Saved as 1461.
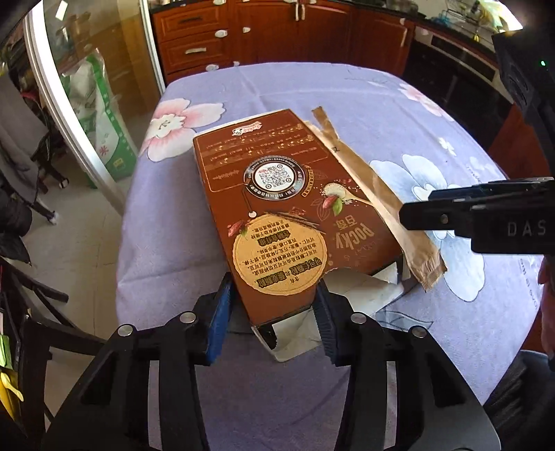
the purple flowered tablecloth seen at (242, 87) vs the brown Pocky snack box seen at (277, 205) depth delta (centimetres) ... 15.9
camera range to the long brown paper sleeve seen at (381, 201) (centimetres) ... 15.2
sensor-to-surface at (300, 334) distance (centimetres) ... 10.4
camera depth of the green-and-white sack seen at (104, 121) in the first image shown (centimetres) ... 59.8
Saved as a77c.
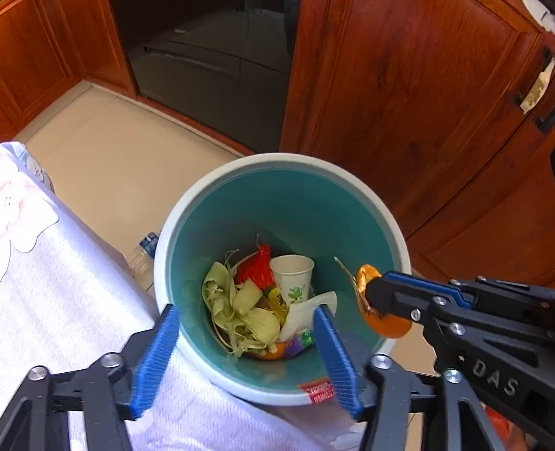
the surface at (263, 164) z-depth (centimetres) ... 26.5
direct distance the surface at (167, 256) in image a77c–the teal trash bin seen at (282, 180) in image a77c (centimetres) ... 14.7
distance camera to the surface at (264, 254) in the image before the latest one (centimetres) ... 11.5
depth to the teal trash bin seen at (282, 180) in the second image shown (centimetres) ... 28.7
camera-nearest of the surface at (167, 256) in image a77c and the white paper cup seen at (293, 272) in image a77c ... surface at (167, 256) in image a77c
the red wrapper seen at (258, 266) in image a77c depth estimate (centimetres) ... 40.1
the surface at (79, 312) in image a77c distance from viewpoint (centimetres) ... 12.9
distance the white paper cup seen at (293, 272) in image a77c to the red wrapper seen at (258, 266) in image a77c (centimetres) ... 5.5
